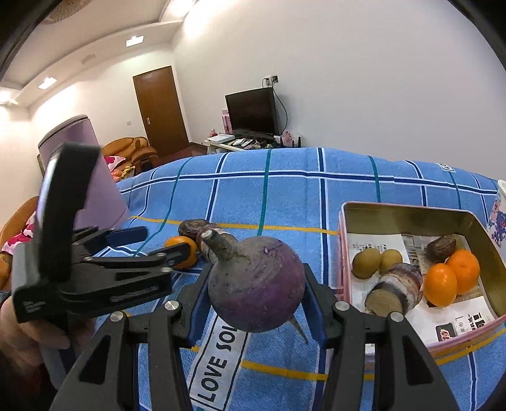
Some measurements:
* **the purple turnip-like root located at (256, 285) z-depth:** 78mm.
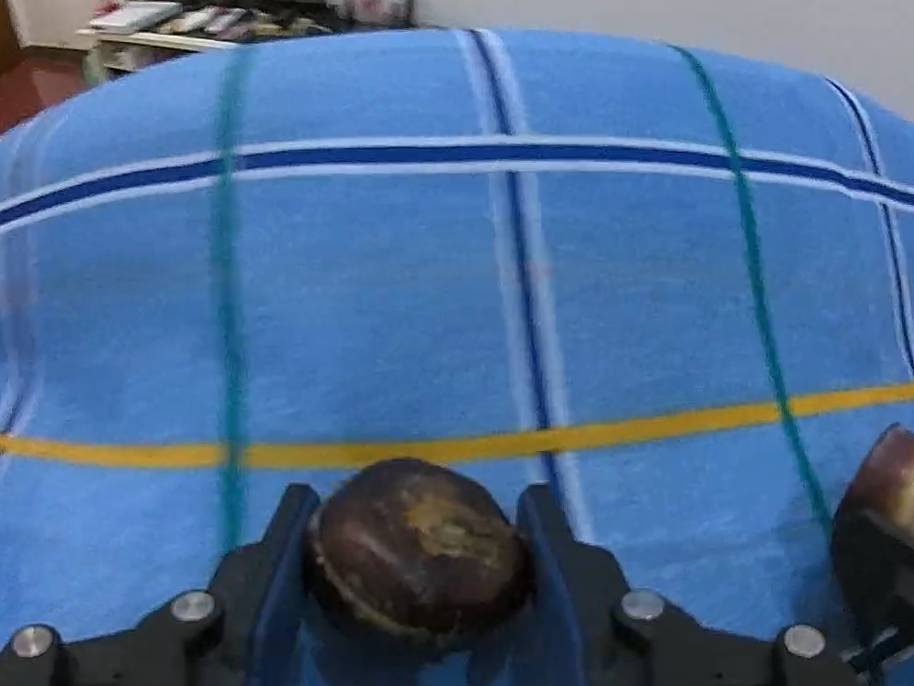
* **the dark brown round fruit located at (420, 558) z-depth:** 90mm.
